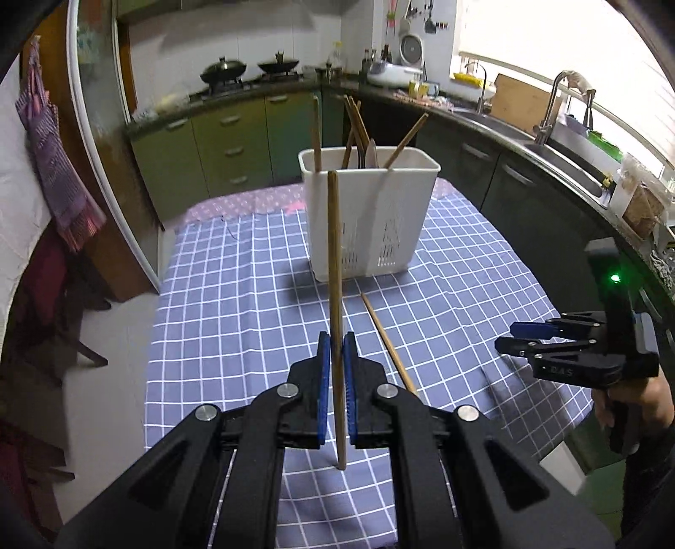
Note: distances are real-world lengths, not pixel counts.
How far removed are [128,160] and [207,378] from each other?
4.929ft

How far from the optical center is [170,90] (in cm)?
121.3

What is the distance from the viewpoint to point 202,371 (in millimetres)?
253

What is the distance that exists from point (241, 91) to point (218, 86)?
267 millimetres

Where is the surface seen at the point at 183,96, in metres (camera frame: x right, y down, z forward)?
(-1.011, -1.204, 1.201)

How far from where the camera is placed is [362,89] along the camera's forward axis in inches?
44.63

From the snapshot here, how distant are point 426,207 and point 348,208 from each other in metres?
0.094

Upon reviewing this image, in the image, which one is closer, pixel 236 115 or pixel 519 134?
pixel 519 134

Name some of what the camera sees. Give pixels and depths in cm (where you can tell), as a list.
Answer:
- held chopstick (336,270)
- white holder (371,219): 27.6 cm

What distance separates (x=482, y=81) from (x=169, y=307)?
64.78 inches

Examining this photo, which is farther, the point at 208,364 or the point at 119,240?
the point at 119,240

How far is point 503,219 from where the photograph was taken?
2.505 ft

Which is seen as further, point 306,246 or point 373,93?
point 373,93

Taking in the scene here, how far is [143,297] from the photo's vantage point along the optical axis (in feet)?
3.897

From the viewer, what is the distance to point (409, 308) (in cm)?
31.7

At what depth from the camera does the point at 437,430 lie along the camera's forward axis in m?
0.065

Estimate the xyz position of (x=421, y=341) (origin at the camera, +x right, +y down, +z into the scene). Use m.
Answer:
(0.101, 0.076, 0.285)

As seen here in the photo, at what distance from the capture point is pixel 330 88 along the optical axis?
52.51 inches
